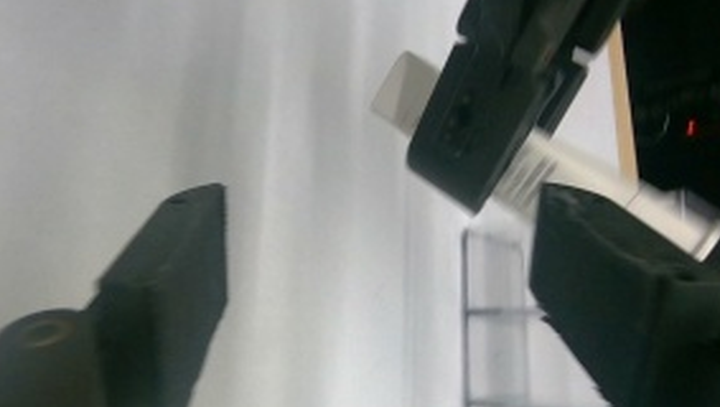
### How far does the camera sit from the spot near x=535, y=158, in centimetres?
Its depth is about 13.9 cm.

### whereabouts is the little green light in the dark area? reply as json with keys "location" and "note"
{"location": "upper right, near the edge", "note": "the light is red, not green"}

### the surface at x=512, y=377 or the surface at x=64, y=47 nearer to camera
It looks like the surface at x=64, y=47 is nearer.

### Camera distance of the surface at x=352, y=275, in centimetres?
Looks like 22.6 cm.

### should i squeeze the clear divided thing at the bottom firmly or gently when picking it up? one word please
gently

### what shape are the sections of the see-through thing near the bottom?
roughly rectangular

